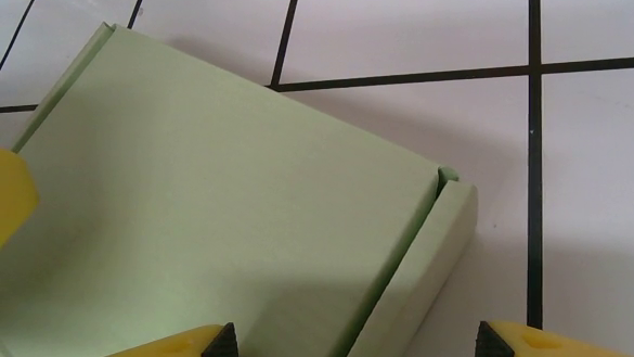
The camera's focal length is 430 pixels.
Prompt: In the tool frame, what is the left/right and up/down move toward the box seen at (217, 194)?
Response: Move the gripper 3.7 cm left and 1.9 cm up.

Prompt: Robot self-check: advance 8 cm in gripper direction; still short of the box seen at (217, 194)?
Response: No.

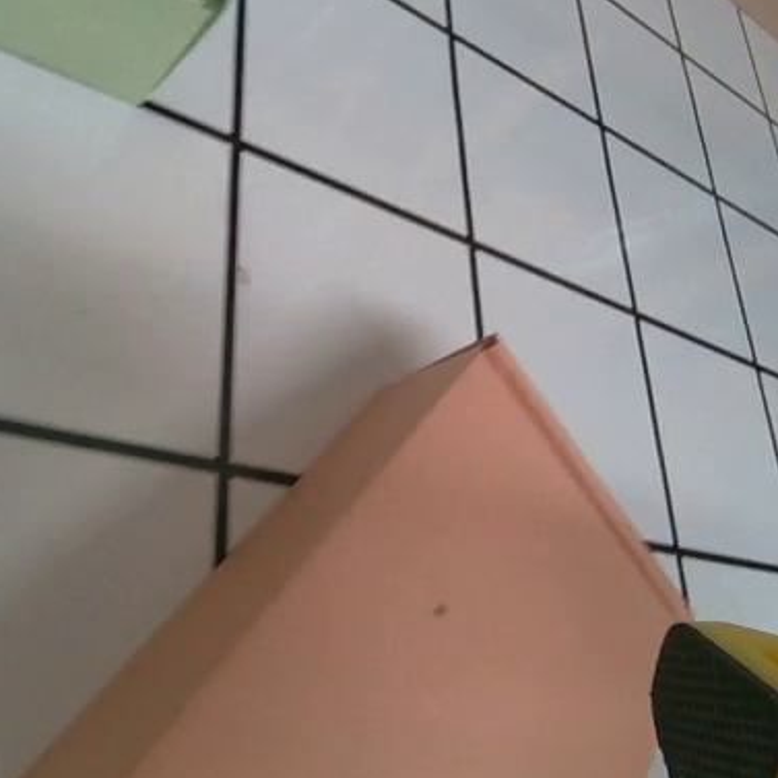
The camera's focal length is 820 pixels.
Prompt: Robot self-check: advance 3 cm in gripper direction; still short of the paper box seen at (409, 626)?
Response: Yes.

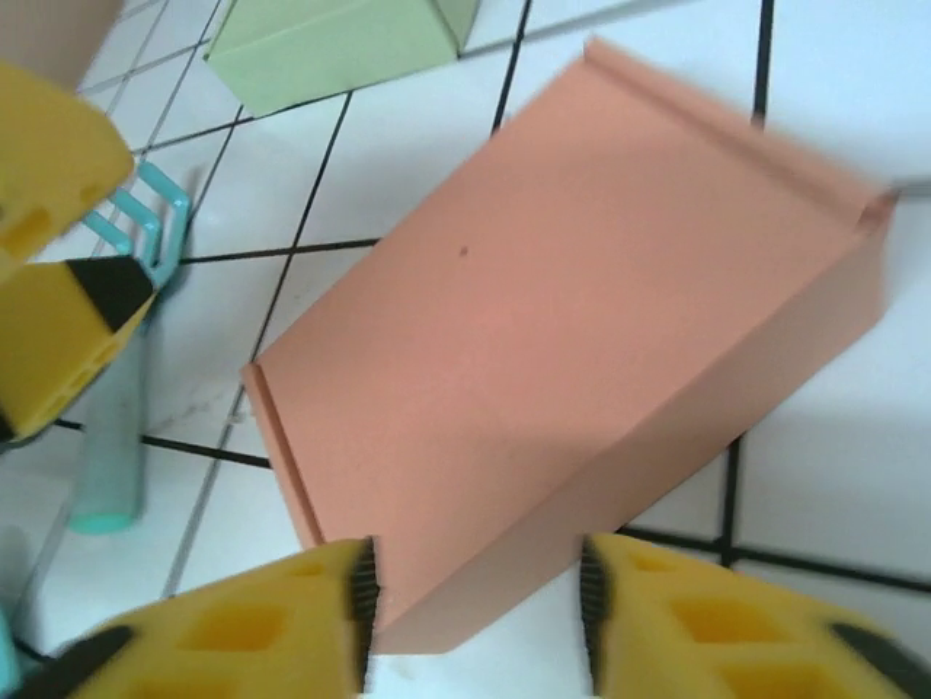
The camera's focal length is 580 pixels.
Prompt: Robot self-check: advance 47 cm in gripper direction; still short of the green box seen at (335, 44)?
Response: No.

